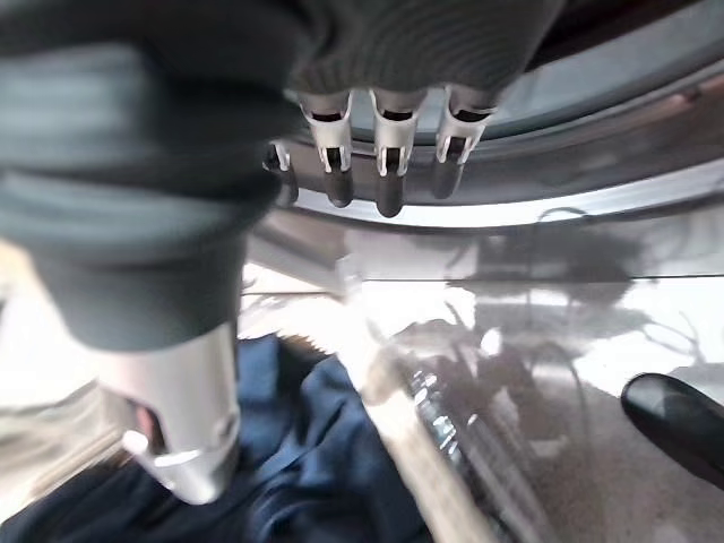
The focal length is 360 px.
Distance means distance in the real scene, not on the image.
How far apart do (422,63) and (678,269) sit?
1.864 feet

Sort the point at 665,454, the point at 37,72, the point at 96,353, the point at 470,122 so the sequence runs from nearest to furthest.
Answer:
the point at 37,72 → the point at 96,353 → the point at 470,122 → the point at 665,454

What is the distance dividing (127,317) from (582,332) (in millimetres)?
581

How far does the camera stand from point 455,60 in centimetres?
6.8

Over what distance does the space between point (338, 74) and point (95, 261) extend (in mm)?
56

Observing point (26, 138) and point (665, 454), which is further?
point (665, 454)

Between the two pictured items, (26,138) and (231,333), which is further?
(231,333)

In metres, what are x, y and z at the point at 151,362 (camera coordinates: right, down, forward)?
(-0.036, 0.014, 0.067)

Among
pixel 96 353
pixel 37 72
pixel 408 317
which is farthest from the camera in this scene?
pixel 408 317

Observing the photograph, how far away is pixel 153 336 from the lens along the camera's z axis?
65 millimetres

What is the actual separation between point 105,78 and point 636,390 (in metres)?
0.574

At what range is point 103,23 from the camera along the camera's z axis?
4.0 cm

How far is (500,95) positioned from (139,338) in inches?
4.96

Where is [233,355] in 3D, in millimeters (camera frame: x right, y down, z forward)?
(-25, 15, 80)

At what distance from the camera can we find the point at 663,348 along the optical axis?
1.509ft

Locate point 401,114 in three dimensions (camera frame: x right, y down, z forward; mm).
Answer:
(22, -67, 138)

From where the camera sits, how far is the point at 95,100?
0.144 ft

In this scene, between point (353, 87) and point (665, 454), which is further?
point (665, 454)

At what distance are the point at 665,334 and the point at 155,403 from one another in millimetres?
604

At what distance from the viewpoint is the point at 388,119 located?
0.460 ft

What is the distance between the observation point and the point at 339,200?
19.2 cm

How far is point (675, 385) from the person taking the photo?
0.422m

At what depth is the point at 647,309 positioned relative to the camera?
486mm
